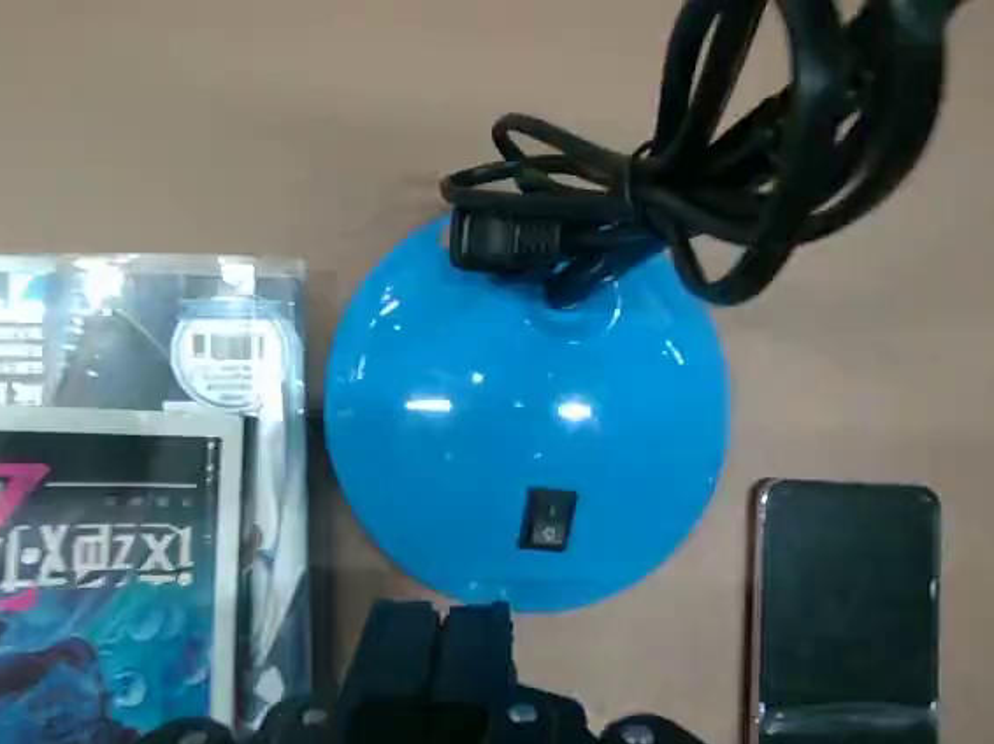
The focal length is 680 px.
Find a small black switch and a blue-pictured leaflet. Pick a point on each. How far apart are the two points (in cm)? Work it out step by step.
Small black switch: at (550, 518), depth ≈ 19.9 cm
Blue-pictured leaflet: at (74, 525), depth ≈ 19.2 cm
Gap across the image ≈ 13.6 cm
Depth gap = 19.9 − 19.2 = 0.7 cm
Distance = √(gap across the image² + depth gap²) = √(13.6² + 0.7²) = 13.6 cm
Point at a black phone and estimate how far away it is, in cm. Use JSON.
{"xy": [847, 615], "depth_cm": 24.7}
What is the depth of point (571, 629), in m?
0.235
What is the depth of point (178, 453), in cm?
20.3
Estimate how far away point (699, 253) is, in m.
0.248
